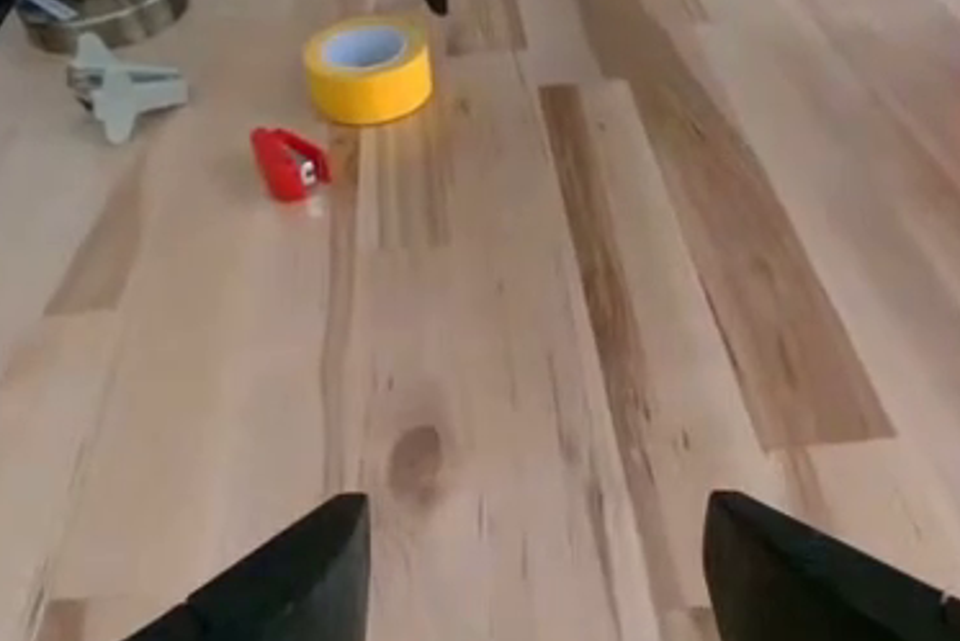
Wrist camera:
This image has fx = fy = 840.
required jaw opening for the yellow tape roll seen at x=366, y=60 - 5.8 cm.
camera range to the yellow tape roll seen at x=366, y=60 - 42.2 cm.
